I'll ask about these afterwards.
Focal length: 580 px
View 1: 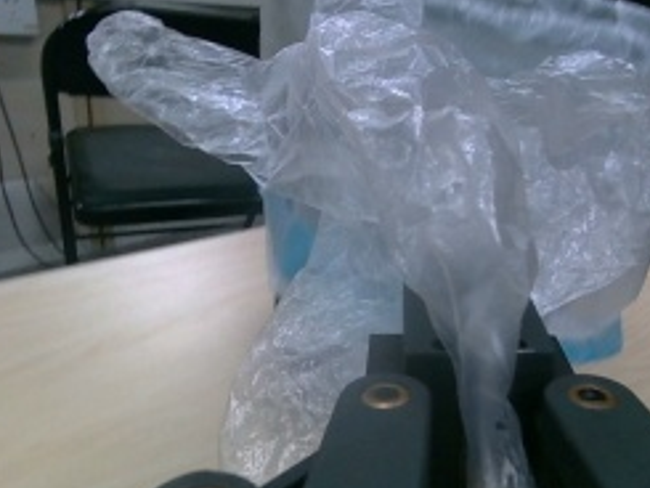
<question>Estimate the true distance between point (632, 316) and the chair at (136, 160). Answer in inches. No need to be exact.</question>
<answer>Approx. 43 inches.</answer>
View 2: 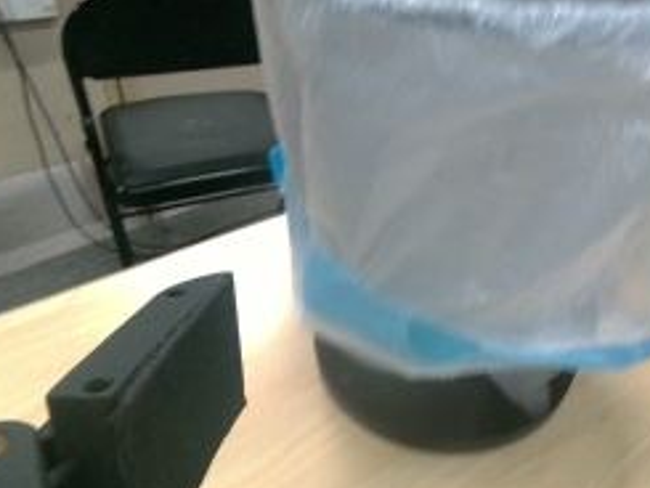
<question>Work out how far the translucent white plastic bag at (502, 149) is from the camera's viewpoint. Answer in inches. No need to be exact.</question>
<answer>Approx. 8 inches.</answer>
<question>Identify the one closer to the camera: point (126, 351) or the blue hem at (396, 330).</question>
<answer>Point (126, 351).</answer>
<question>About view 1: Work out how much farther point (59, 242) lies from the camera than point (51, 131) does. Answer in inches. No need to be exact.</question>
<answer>Approx. 24 inches.</answer>
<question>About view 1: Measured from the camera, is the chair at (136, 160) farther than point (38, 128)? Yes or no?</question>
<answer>No.</answer>
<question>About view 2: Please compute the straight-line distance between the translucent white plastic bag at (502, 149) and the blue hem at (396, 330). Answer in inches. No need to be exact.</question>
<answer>Approx. 4 inches.</answer>
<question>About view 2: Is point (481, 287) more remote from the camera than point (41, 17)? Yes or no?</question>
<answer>No.</answer>
